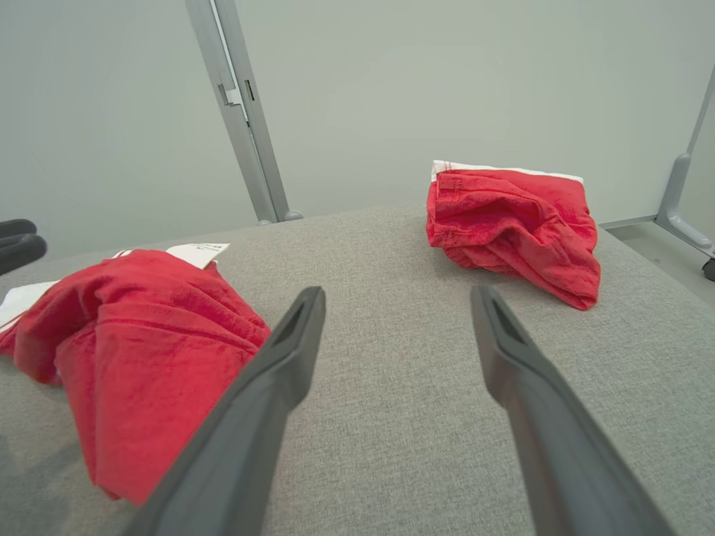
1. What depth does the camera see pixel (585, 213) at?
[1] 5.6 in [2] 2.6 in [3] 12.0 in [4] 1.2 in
3
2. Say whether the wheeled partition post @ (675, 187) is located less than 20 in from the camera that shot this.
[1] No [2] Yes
1
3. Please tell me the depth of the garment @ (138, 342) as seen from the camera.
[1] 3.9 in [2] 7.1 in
2
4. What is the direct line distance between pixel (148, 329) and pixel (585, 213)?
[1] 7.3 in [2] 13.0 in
2
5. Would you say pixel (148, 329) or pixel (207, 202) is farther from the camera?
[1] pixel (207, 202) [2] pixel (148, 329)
1
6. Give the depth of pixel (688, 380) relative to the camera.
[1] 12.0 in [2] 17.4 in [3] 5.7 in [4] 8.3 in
4
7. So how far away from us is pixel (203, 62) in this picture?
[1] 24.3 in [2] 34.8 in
1
